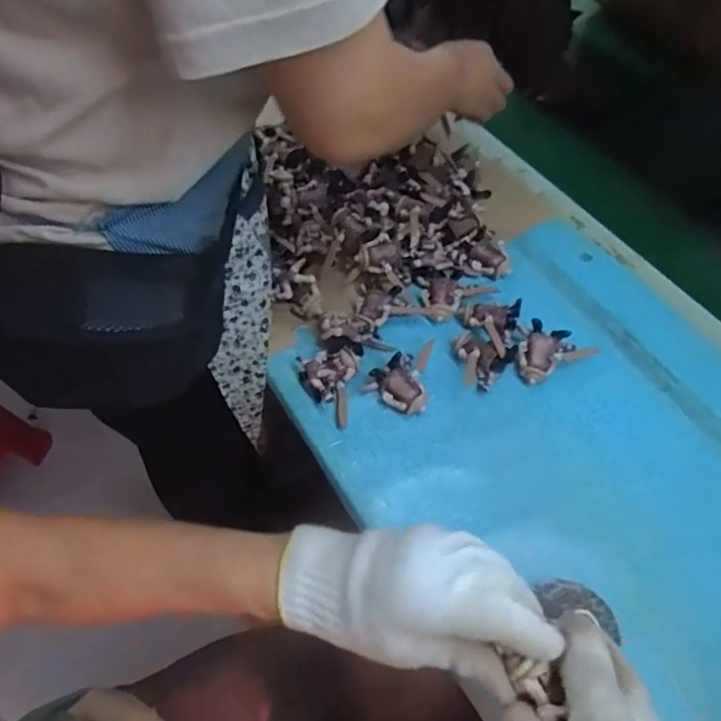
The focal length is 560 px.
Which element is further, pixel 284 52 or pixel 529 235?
pixel 529 235

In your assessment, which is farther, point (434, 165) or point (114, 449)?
point (114, 449)

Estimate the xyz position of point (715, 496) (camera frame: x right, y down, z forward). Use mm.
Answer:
(319, 123, 519)

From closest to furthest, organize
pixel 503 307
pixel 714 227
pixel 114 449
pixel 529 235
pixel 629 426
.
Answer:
1. pixel 629 426
2. pixel 503 307
3. pixel 529 235
4. pixel 714 227
5. pixel 114 449

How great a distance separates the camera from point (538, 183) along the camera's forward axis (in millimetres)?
751

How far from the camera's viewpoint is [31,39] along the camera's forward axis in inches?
12.99

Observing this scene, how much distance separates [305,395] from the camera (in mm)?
559

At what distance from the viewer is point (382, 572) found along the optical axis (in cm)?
32.6

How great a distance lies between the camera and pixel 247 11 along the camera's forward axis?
0.300m

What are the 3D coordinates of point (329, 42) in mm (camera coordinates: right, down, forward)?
(-18, -181, 326)

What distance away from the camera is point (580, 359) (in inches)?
22.70

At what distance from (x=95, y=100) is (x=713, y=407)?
60.0cm

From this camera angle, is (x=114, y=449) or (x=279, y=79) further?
(x=114, y=449)

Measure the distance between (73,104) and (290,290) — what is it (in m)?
0.280

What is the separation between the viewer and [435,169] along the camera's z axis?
0.720 metres

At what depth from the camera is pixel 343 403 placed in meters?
0.544

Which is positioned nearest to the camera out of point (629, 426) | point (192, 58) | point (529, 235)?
point (192, 58)

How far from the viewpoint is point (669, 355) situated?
1.986ft

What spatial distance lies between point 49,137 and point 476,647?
1.383ft

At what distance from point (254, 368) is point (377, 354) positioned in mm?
130

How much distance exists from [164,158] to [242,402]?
27.6cm

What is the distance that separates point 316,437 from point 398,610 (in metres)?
0.246

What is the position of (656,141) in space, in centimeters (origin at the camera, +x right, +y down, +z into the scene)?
(42.2, -31.3, 84.3)
